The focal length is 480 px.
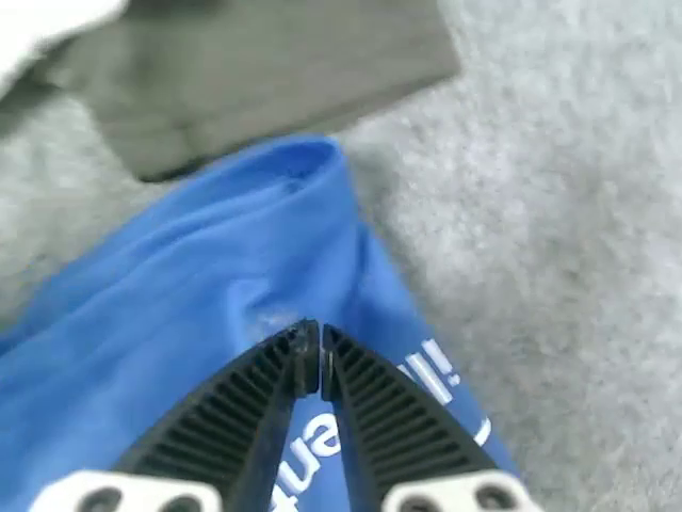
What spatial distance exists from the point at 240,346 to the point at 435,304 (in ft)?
0.239

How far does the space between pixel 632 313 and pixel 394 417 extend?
0.440 feet

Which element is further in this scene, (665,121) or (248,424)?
(665,121)

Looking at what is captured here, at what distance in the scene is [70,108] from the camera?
0.149m

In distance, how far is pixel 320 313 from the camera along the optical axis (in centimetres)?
14.0

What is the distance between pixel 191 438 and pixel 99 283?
65mm

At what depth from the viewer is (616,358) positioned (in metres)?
0.187

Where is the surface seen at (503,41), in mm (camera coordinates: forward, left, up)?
(161, -51, 72)

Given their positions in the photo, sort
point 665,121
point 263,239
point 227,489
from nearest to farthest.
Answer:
point 227,489
point 263,239
point 665,121

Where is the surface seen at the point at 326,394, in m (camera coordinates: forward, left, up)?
(0.119, 0.006, -0.034)

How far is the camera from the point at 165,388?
5.24 inches

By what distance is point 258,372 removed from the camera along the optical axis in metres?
0.107

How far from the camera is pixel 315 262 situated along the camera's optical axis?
0.137m

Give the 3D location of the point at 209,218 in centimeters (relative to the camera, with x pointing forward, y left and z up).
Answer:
(13.0, 3.9, 1.0)

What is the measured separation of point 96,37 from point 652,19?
0.178 metres

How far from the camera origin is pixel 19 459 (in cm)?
12.9

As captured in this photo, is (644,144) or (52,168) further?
(644,144)

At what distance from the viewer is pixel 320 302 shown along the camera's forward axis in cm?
13.9

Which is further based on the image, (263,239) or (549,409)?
(549,409)

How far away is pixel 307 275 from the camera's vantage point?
137mm

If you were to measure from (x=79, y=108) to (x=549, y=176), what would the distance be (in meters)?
0.157

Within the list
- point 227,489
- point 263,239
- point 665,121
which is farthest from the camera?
point 665,121

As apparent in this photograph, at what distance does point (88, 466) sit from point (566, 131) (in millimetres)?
182
